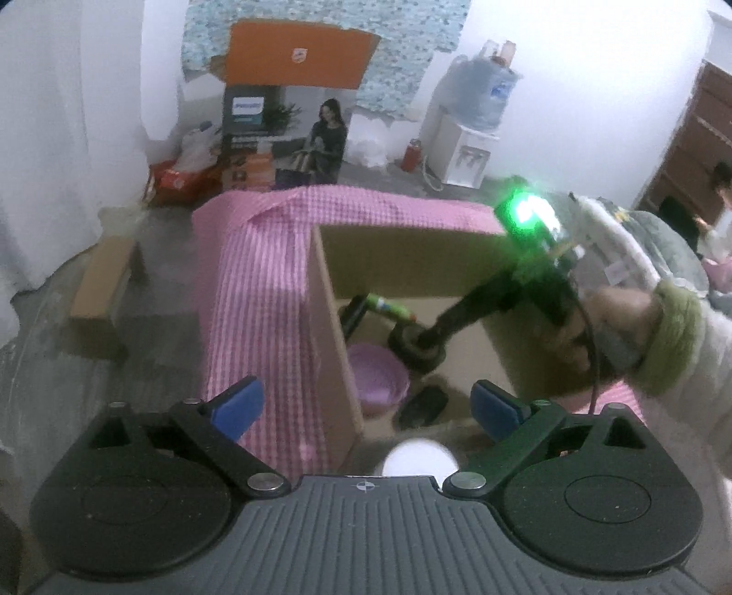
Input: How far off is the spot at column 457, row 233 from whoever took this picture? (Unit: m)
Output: 0.384 meters
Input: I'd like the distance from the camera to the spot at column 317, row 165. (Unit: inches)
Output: 46.2 inches
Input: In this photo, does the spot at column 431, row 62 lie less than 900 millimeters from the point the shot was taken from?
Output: no
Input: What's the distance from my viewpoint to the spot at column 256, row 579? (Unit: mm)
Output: 34 millimeters
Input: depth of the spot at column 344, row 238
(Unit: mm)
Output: 349 millimeters
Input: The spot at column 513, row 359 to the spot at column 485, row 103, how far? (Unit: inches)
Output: 63.2 inches
